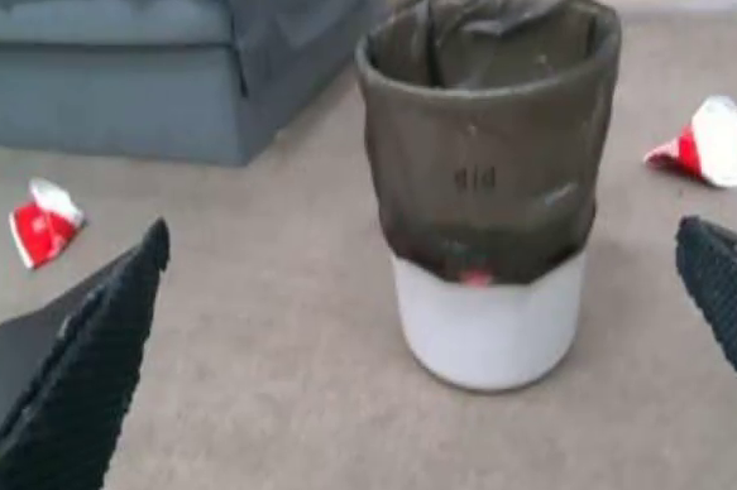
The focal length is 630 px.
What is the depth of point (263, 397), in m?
0.68
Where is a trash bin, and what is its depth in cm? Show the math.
Pixel: (441, 139)
Opposite edges: (373, 178), (594, 198)
Size in the image = √((594 - 373)² + (198 - 178)²) = 222 px
True size ≈ 21.3 cm
Depth = focal length × true size / size in the image = 630 × 21.3 / 222 = 60.4 cm
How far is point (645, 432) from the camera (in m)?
0.58
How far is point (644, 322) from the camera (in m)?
0.68
